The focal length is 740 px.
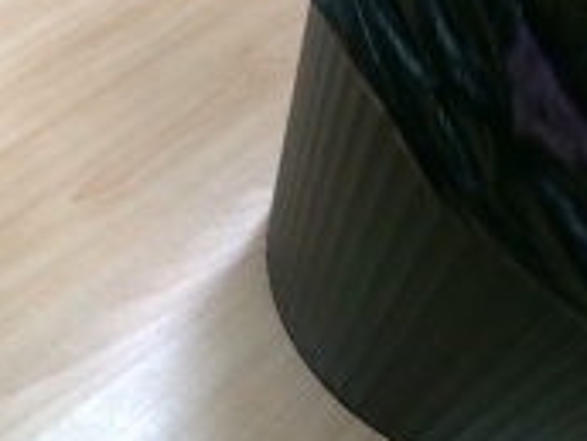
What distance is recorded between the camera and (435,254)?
216 millimetres

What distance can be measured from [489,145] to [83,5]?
13.01 inches

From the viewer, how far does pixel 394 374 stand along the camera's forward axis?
0.886ft

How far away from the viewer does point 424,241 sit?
0.710 ft

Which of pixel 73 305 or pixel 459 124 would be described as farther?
pixel 73 305

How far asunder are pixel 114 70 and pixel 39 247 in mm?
122

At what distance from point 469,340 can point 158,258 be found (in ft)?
0.507

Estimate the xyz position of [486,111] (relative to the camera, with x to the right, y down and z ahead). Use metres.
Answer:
(0.040, -0.023, 0.160)

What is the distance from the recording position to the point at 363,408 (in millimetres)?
298

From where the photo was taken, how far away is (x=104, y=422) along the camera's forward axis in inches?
11.19

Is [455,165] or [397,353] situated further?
[397,353]

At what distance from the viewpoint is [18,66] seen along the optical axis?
0.387 meters

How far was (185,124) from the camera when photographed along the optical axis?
38.5 centimetres

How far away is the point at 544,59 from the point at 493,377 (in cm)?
12.2

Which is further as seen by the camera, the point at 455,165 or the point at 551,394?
the point at 551,394

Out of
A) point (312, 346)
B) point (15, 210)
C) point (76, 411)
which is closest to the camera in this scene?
point (76, 411)

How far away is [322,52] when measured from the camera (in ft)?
0.737

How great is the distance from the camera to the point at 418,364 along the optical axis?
0.839ft

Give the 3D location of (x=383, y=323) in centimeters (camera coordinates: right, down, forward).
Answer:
(3.0, 3.5, 25.5)

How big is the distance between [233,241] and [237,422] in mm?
87

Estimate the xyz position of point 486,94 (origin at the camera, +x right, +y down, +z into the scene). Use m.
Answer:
(0.040, -0.026, 0.158)

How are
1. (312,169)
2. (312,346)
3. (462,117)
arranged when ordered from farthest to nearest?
(312,346)
(312,169)
(462,117)

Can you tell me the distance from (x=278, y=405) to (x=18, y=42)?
24.5 centimetres
